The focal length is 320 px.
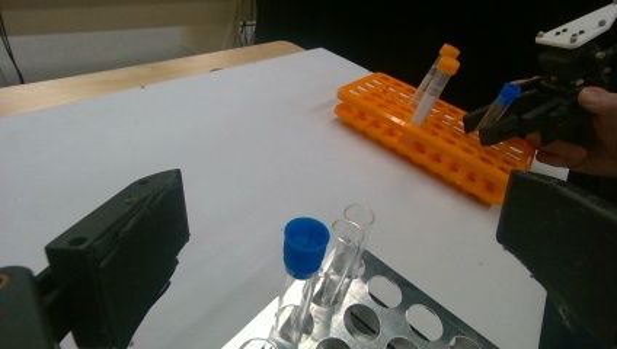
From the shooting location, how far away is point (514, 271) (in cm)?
29.8

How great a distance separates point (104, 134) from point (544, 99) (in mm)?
483

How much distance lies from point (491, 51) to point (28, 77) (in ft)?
6.280

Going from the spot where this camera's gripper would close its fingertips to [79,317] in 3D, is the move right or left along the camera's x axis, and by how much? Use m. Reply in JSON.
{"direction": "left", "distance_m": 0.052}

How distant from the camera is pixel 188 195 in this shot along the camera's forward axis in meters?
0.289

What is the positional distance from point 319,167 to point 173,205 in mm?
284

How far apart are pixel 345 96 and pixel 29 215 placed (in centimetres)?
34.0

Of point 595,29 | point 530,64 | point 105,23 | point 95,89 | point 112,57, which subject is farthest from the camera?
point 112,57

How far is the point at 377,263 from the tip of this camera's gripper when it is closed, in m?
0.091

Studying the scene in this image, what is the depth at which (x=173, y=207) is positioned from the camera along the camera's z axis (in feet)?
0.266

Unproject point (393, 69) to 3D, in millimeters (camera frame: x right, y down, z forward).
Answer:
(328, -408, 1215)

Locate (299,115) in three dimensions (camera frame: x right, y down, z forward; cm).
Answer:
(-1.3, -8.2, 44.1)

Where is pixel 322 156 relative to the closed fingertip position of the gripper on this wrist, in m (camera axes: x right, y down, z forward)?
(0.007, -0.024, 0.266)

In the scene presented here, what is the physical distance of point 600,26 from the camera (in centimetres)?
30.4

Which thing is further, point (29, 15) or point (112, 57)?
point (112, 57)

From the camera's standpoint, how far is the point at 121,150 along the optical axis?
316 mm

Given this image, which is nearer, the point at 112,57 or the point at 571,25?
the point at 571,25

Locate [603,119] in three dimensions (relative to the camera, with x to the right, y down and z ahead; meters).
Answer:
(0.298, -0.056, 0.318)

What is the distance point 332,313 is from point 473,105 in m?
1.081

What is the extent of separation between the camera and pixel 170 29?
7.177 ft

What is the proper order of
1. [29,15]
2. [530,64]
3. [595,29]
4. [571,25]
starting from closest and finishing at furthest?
[595,29] < [571,25] < [530,64] < [29,15]

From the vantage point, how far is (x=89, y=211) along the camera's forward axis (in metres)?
0.254

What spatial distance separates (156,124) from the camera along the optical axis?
0.360 m

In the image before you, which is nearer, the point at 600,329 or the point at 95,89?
the point at 600,329

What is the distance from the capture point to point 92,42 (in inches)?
75.40

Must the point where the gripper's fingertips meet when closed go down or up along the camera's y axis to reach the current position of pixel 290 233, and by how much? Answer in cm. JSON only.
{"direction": "down", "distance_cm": 1.9}

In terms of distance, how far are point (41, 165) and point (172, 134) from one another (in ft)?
0.389
